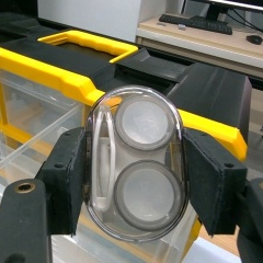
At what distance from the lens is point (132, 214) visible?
0.295ft

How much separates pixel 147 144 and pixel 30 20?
35.4 cm

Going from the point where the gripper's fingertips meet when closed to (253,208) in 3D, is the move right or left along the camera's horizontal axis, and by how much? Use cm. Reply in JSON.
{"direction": "right", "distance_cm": 3.2}

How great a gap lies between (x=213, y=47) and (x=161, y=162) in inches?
49.40

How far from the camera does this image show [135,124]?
10.2cm

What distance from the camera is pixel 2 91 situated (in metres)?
0.263

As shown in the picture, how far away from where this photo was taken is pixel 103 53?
315 mm

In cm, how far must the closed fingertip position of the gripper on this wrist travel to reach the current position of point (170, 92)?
11.0

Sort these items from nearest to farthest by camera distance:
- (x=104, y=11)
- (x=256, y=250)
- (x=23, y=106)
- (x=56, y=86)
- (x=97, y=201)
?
1. (x=256, y=250)
2. (x=97, y=201)
3. (x=56, y=86)
4. (x=23, y=106)
5. (x=104, y=11)

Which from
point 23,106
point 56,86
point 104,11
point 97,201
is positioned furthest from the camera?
point 104,11

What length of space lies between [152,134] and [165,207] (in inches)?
1.16

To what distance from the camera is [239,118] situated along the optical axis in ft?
0.624

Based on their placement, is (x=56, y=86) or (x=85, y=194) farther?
(x=56, y=86)

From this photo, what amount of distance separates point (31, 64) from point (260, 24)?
166.3 centimetres

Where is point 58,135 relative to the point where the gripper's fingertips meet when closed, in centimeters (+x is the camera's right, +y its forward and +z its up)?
(-6.0, 7.8, 0.3)

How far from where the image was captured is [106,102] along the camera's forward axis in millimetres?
109

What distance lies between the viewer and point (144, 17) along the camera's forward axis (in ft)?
4.408

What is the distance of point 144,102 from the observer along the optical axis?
0.352 ft

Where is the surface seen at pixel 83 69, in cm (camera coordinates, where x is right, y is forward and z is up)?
(-4.5, 22.2, 5.8)

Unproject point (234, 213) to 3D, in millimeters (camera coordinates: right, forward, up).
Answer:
(31, 76, -25)

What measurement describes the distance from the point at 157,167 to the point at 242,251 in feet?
0.125

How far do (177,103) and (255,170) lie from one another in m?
1.662

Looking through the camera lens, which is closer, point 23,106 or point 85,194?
point 85,194

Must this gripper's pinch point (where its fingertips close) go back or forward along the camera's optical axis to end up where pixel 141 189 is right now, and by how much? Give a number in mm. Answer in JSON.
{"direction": "back", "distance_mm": 20}

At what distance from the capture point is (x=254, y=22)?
1519 mm

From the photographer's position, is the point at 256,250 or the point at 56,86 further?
the point at 56,86

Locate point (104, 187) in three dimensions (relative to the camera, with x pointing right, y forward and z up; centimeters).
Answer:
(-1.1, 9.2, -2.2)
